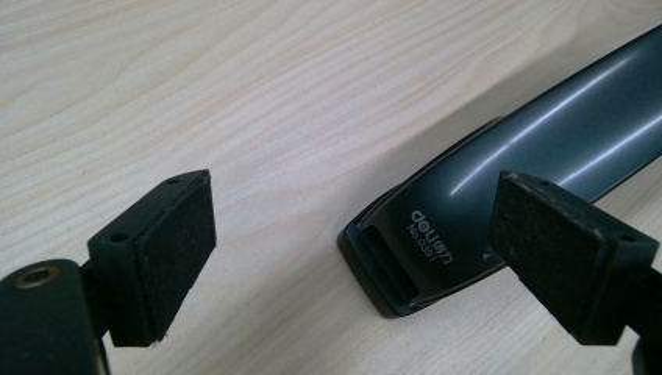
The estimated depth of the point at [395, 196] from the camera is 12.7 cm.
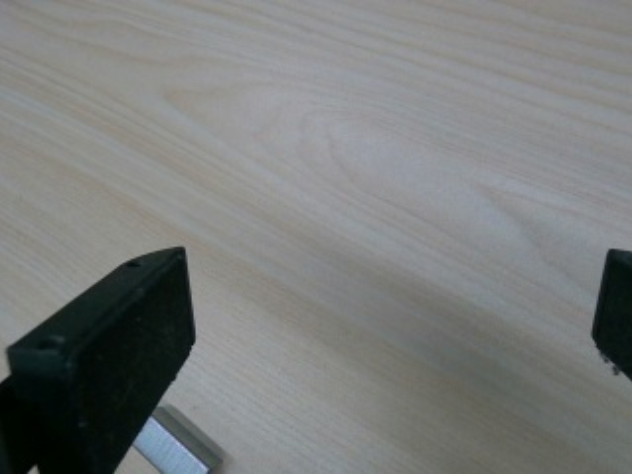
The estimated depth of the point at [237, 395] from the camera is 16.5 cm.
